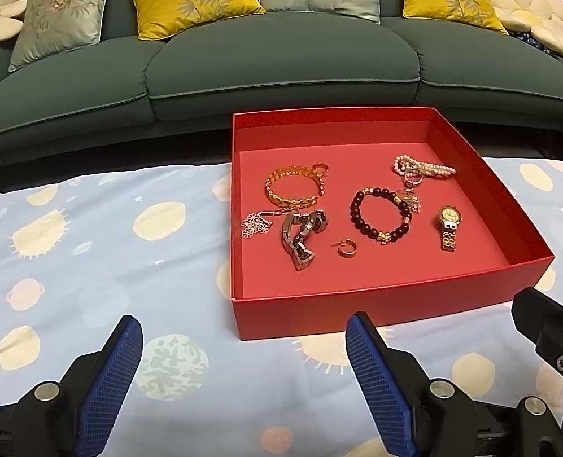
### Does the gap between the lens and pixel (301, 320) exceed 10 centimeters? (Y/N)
Y

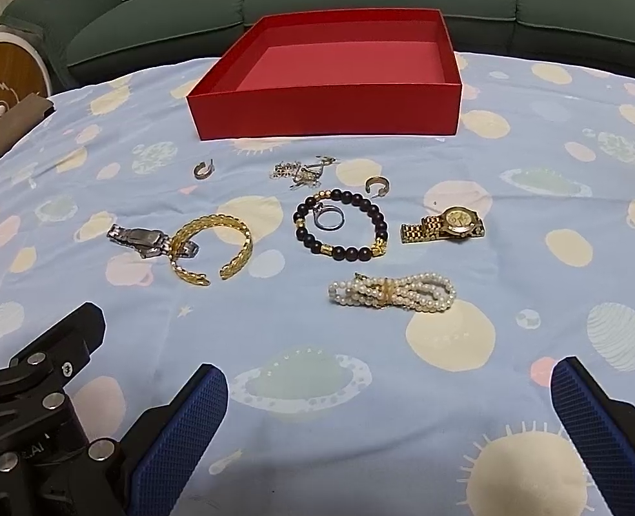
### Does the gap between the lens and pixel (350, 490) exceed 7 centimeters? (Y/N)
Y

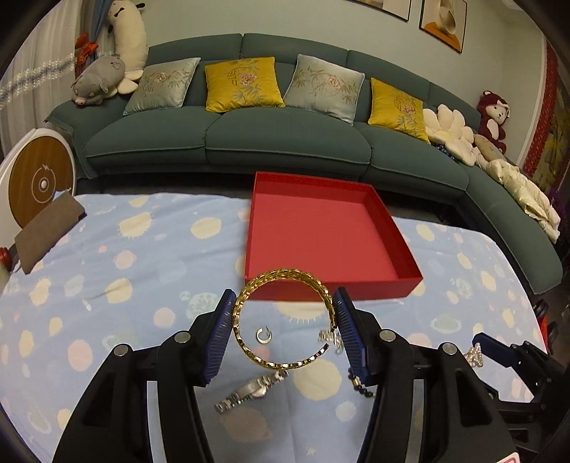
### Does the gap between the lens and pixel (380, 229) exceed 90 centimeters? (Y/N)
N

